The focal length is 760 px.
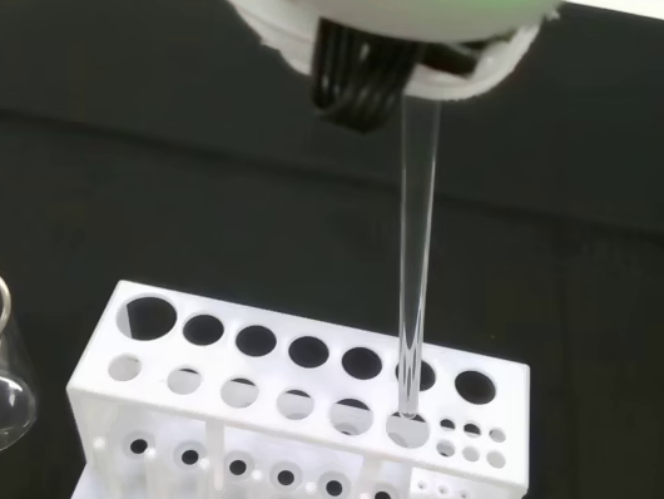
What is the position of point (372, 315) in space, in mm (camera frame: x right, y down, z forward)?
(29, 47, 538)

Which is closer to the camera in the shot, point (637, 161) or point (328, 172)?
point (328, 172)

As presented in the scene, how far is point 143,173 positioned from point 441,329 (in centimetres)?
26.4

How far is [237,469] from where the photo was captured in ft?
1.49

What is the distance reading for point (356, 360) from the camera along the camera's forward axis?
16.42 inches

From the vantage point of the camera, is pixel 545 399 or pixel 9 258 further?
pixel 9 258

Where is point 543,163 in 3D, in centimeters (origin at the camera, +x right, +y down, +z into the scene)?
(18.2, -7.4, 66.6)

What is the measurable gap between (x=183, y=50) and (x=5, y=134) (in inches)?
7.27

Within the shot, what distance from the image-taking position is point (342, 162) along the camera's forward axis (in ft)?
2.10

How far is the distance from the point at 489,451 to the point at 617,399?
0.576 feet

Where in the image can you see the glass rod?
[416, 262]

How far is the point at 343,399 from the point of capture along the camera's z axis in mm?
391

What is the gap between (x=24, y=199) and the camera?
57.7 centimetres

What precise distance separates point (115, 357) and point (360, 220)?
0.26 meters

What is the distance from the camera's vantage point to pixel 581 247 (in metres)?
0.60

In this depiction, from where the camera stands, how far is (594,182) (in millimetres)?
657

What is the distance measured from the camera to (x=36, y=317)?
0.51 meters
